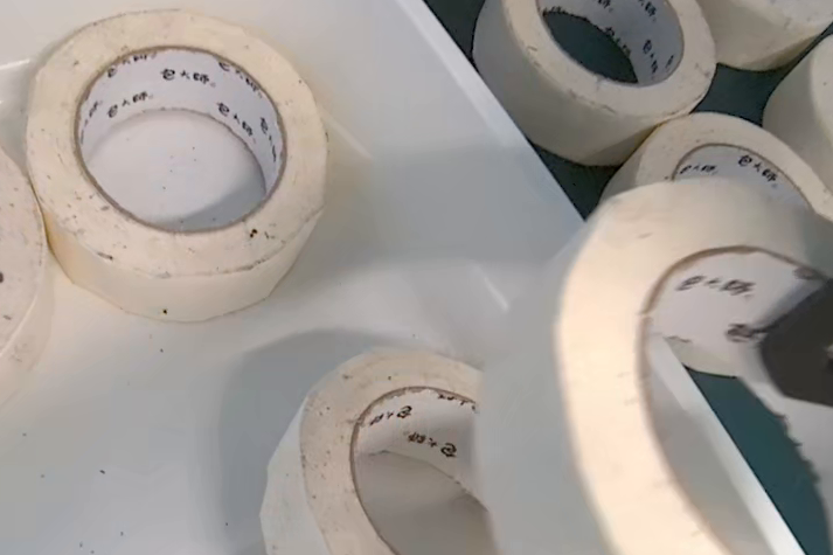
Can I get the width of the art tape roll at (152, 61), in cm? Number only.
10.9

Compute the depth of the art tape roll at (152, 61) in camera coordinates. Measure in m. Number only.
0.317

